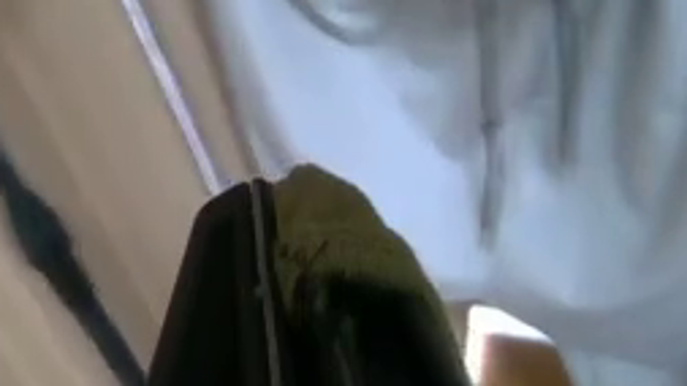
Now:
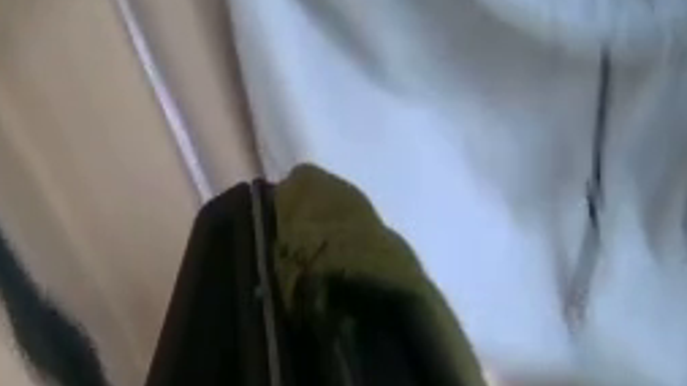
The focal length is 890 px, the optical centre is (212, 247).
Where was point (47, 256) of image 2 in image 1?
[54, 189]
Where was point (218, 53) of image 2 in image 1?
[194, 11]
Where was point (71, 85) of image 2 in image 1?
[71, 37]
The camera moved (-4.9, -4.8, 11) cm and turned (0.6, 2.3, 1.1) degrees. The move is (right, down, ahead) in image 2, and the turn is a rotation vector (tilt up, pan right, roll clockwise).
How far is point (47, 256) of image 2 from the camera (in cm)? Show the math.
In image 1: (54, 189)
Lens distortion: small
Corrected for the turn = (54, 189) rotated by (-0.6, -2.3, -1.1) degrees = (16, 201)
Shift in y = 201 - 256 = -55 px
Pixels from centre = 201 - 247 = -46 px
Depth = (focal length * move down - pixels from centre * move ahead) / shift = (890 * (-4.8) - (-46) * 11) / (-55) = (-4272 - (-506)) / (-55) = -3766 / (-55) = 68.5 cm
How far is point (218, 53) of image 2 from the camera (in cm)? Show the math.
In image 1: (194, 11)
Lens distortion: small
Corrected for the turn = (194, 11) rotated by (-0.6, -2.3, -1.1) degrees = (154, 21)
Shift in x = 154 - 218 = -64 px
Pixels from centre = 154 - 212 = -58 px
Depth = (focal length * move right - pixels from centre * move ahead) / shift = (890 * (-4.9) - (-58) * 11) / (-64) = (-4361 - (-638)) / (-64) = -3723 / (-64) = 58.2 cm
